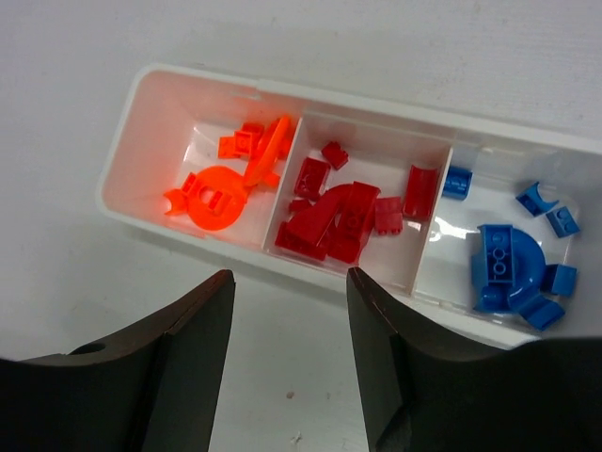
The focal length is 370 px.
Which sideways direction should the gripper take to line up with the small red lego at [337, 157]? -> right
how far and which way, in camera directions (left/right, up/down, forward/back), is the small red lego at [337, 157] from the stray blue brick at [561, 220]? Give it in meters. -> left by 0.122 meters, then up by 0.042 meters, then forward by 0.036 meters
